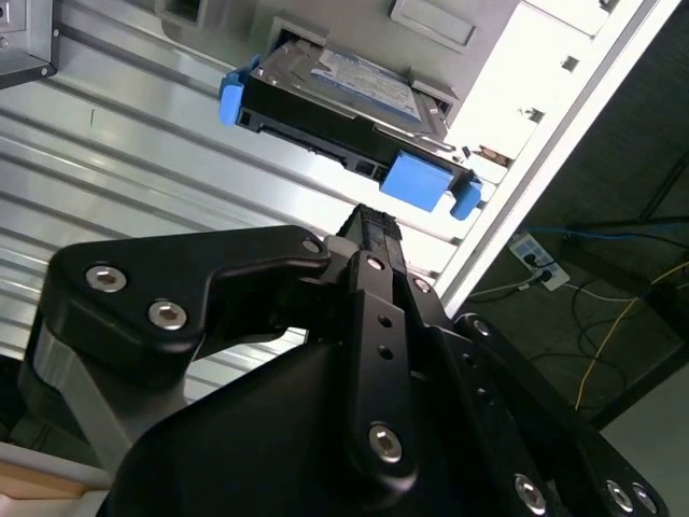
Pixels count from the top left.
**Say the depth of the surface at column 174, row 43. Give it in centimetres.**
30.4 cm

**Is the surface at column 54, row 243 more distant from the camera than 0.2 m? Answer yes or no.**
yes

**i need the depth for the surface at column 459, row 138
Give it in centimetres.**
33.3 cm

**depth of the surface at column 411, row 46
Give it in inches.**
11.4 in

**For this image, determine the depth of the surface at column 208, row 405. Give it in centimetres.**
6.8 cm

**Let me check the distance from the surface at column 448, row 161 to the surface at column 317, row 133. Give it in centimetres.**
5.7 cm

